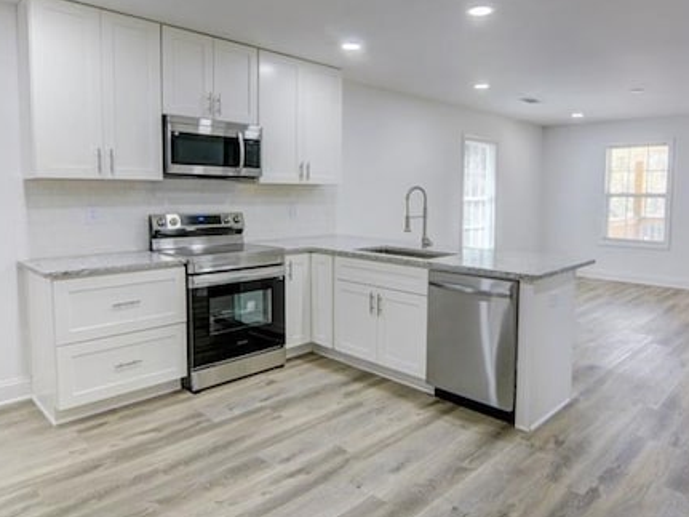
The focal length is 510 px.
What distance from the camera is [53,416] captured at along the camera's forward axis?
125 inches

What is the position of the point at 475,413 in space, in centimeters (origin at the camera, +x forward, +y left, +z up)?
(323, -83, -97)

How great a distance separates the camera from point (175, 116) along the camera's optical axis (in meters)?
3.63

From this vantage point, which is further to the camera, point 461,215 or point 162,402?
point 461,215

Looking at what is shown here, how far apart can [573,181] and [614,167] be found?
0.67 m

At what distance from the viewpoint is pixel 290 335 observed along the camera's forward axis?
4139 mm

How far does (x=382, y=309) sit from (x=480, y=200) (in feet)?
13.5

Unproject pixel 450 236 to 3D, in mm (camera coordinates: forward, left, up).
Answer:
(6677, -1406, 302)

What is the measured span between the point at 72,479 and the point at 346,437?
1350 mm

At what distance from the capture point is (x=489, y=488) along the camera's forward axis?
245 centimetres

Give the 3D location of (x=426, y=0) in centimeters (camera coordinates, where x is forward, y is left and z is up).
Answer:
(296, -49, 155)

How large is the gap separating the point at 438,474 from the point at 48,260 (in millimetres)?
2724

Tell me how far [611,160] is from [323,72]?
5.36m

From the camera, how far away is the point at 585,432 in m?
2.96

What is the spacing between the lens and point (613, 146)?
7593 mm

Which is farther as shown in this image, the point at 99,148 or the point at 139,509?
the point at 99,148

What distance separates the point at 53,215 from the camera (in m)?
3.51

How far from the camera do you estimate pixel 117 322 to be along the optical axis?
3232 millimetres

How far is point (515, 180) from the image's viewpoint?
25.7ft

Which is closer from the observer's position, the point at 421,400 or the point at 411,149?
the point at 421,400

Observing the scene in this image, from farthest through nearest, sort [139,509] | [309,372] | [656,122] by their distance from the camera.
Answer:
[656,122]
[309,372]
[139,509]

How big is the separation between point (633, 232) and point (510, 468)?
6273 millimetres

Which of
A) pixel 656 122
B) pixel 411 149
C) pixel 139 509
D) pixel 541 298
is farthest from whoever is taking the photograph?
pixel 656 122
